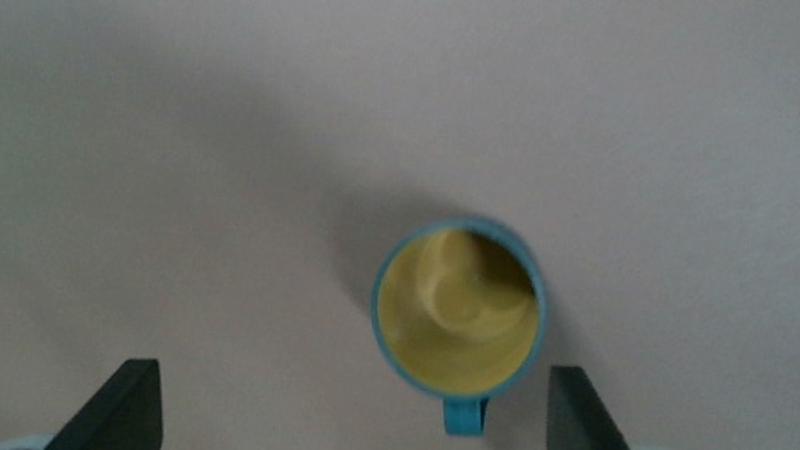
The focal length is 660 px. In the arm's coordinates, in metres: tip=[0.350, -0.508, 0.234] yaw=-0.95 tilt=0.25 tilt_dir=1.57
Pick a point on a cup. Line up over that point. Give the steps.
Cup: pixel (457, 306)
Going straight down, the gripper lands at: (461, 274)
Gap right in the image: about -0.002 m
Gap up in the image: about -0.018 m
Image right, in the arm's axes = (cos(yaw), sin(yaw)) = (cos(-0.95), sin(-0.95)) = (0.582, -0.813)
Image up, in the arm's axes = (-sin(yaw), cos(yaw)) = (0.813, 0.582)
Move = gap right * image right + gap up * image up = -0.002 * (0.582, -0.813) + (-0.018) * (0.813, 0.582) = (-0.016, -0.009) m
New position = tip + move = (0.350, -0.508) + (-0.016, -0.009) = (0.334, -0.517) m
Distance to move = sqrt((-0.016)^2 + (-0.009)^2) = 0.018 m
Already lined up (within 0.02 m)? 0.018 < 0.02, so yes
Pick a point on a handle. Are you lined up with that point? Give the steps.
Handle: pixel (466, 415)
Going straight down, the gripper lands at: (461, 274)
Gap right in the image: about 0.010 m
Gap up in the image: about -0.057 m
Image right, in the arm's axes = (cos(yaw), sin(yaw)) = (cos(-0.95), sin(-0.95)) = (0.582, -0.813)
Image up, in the arm's axes = (-sin(yaw), cos(yaw)) = (0.813, 0.582)
Move = gap right * image right + gap up * image up = 0.010 * (0.582, -0.813) + (-0.057) * (0.813, 0.582) = (-0.041, -0.041) m
New position = tip + move = (0.350, -0.508) + (-0.041, -0.041) = (0.309, -0.549) m
Distance to move = sqrt((-0.041)^2 + (-0.041)^2) = 0.058 m
Lined up (within 0.02 m)? 0.058 >= 0.02, so no
